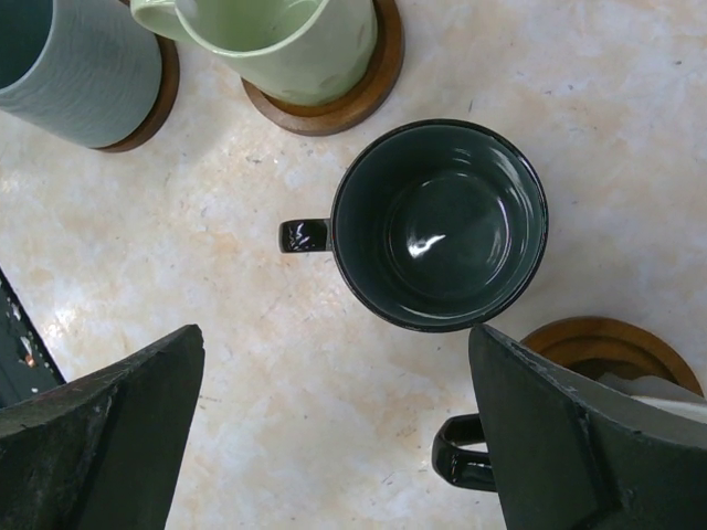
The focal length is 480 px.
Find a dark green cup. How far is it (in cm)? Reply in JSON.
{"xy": [434, 229], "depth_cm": 28.1}
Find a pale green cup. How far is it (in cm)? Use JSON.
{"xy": [294, 43], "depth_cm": 21.5}
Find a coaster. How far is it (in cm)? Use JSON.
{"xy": [593, 345], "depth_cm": 26.3}
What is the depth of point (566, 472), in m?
0.09
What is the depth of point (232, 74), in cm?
32.9
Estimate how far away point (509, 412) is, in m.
0.11
